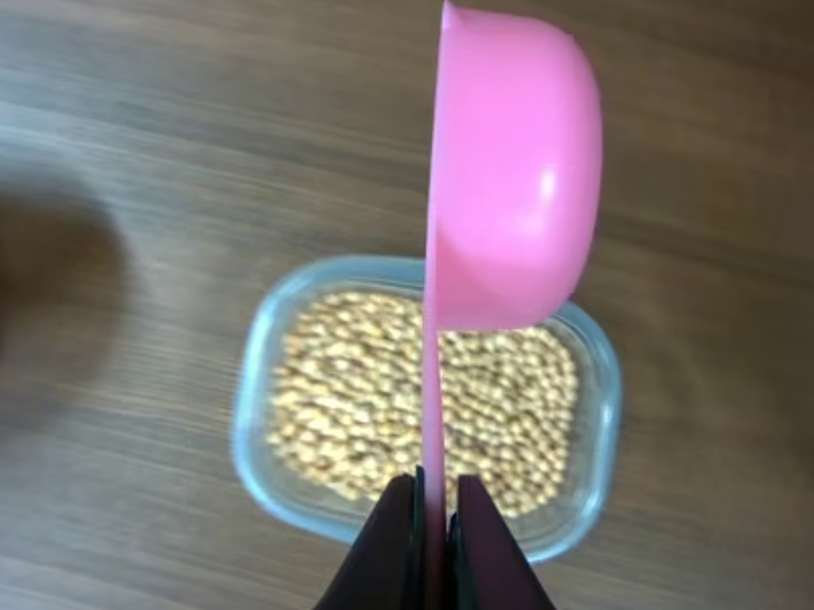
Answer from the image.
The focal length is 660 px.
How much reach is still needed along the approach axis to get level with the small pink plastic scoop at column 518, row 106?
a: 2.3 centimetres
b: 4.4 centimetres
b
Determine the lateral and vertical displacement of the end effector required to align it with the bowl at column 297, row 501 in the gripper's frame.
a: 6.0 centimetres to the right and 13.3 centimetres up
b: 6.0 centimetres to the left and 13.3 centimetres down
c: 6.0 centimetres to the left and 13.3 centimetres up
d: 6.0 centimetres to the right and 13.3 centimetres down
b
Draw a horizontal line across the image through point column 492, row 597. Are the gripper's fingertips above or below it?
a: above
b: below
a
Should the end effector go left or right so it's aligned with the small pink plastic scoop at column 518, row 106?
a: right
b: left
a
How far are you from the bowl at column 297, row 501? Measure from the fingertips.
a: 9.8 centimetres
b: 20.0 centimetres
b
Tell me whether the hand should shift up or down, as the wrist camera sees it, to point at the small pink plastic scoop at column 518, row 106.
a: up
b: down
a
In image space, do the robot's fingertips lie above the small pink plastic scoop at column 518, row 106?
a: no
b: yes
a
